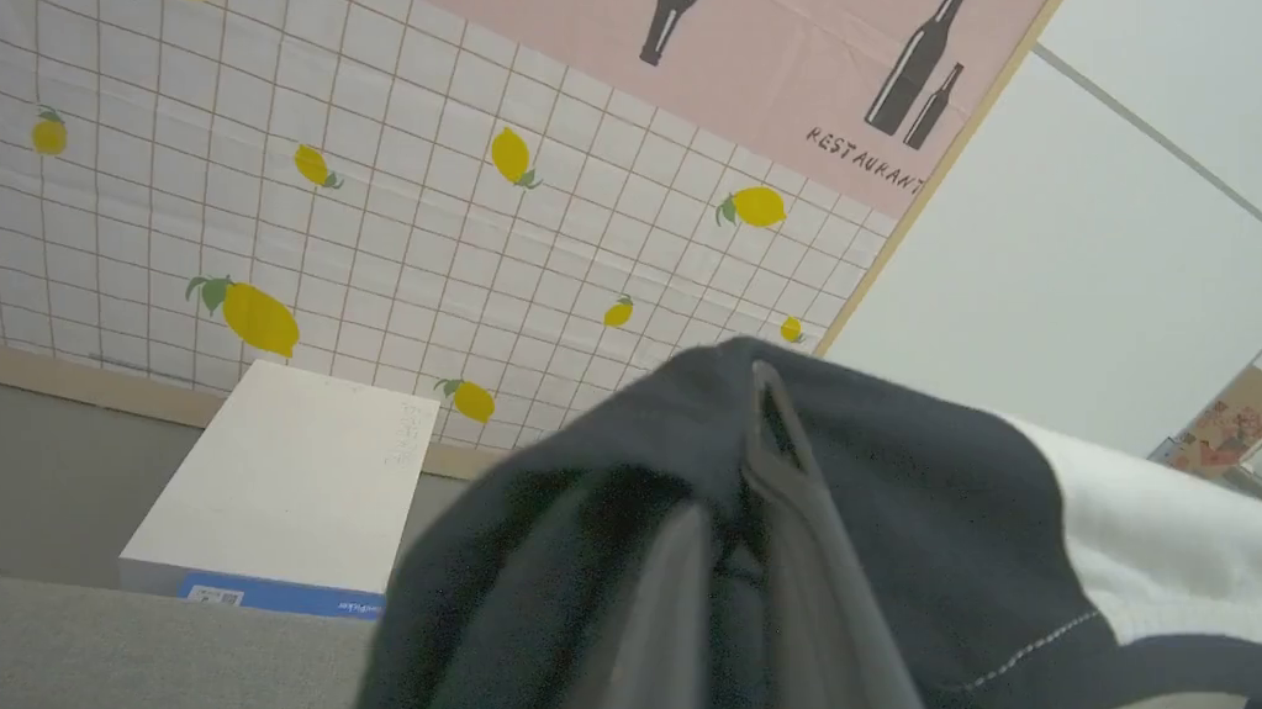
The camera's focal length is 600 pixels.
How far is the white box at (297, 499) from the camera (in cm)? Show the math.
Physical size ≈ 22.0 cm
Edges: (177, 469), (404, 526)
Apparent size = √((404 - 177)² + (526 - 469)²) = 234 px
Distance = focal length × physical size / apparent size = 600 × 22.0 / 234 = 56.4 cm
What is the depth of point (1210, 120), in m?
0.888
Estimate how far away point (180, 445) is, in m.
0.738
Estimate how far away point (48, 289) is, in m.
0.623
